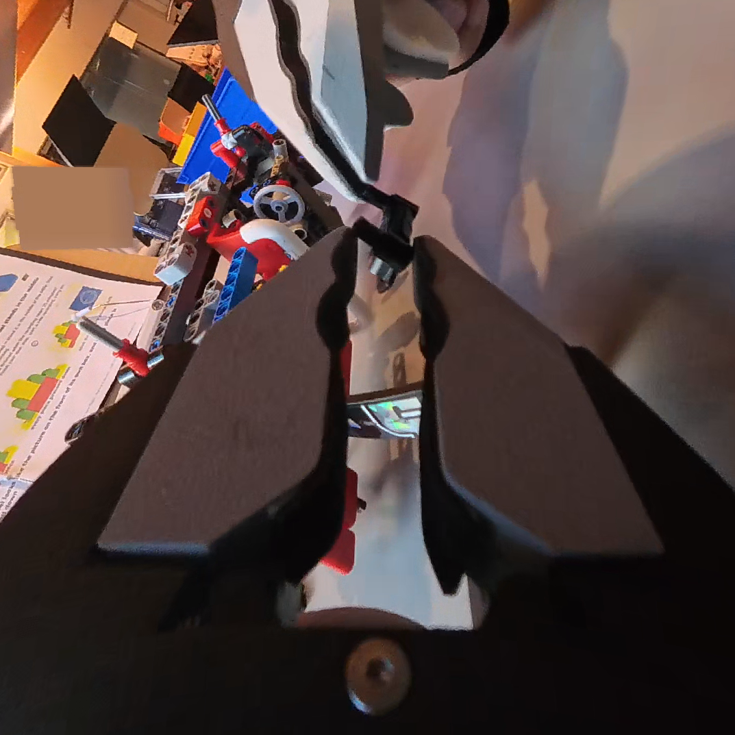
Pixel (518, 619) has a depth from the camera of 6 centimetres.
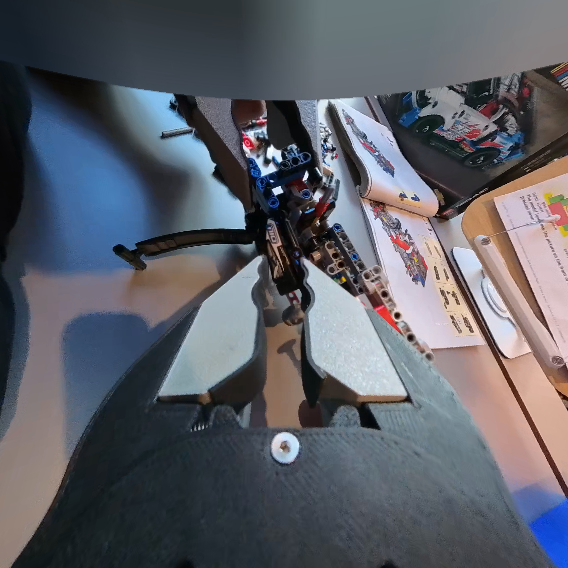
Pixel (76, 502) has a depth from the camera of 5 centimetres.
